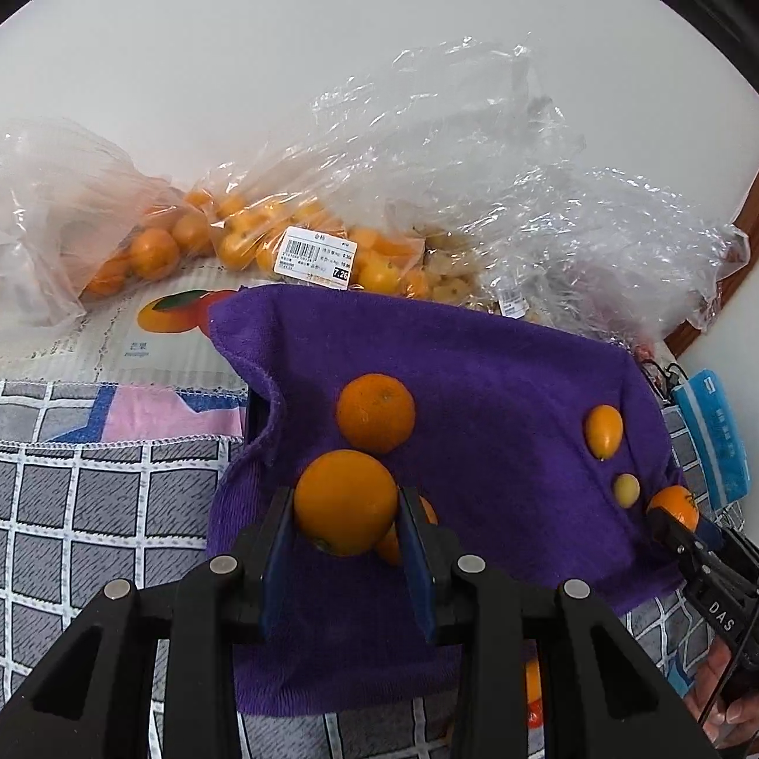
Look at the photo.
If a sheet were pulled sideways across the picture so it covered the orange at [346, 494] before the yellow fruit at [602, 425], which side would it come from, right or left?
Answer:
left
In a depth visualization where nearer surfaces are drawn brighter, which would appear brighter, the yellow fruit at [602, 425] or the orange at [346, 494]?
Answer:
the orange
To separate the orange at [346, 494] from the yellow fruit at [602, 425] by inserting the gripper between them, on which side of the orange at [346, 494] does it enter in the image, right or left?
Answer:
right
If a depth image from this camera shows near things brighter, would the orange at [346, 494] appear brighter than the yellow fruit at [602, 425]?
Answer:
yes
